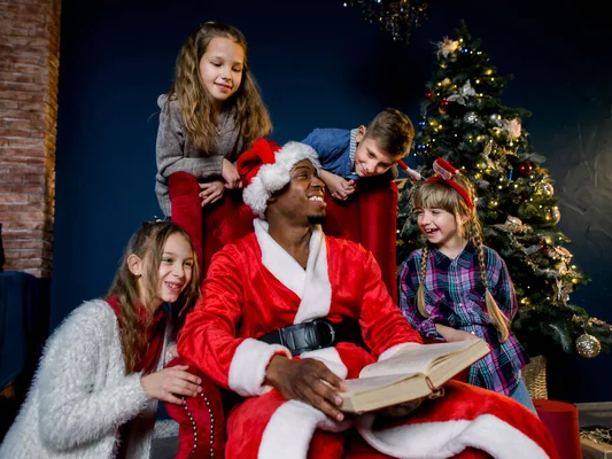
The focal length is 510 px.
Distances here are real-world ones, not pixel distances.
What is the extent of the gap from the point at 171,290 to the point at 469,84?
308 cm

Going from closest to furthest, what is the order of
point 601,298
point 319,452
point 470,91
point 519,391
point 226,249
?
point 319,452, point 226,249, point 519,391, point 470,91, point 601,298

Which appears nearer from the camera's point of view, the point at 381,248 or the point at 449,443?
the point at 449,443

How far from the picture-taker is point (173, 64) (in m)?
4.59

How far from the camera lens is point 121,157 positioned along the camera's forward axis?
4.41m

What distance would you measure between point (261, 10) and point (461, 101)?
2.14 metres

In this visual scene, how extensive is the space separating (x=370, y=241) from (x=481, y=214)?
1.52 m

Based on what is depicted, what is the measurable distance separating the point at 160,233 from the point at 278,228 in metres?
0.48

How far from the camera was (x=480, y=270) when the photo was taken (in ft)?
8.62

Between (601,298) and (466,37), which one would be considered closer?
(466,37)

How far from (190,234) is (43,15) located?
121 inches

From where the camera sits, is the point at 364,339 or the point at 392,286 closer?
the point at 364,339

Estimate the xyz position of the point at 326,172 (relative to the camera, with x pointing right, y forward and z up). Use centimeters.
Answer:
(10, 255, 29)

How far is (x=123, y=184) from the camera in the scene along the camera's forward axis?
174 inches

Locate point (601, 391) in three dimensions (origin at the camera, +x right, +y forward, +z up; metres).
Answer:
(2.89, 4.99, -1.59)

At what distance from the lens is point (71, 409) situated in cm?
169

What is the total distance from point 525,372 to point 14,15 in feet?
16.2

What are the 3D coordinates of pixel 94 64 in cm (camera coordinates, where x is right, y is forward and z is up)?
(-187, 446, 146)

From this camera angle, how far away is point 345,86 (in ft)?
16.4

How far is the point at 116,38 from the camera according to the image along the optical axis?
4510 millimetres

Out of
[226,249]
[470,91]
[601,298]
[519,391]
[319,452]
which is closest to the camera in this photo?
[319,452]

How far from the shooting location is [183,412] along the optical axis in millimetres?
1534

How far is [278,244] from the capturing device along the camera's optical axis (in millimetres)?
2075
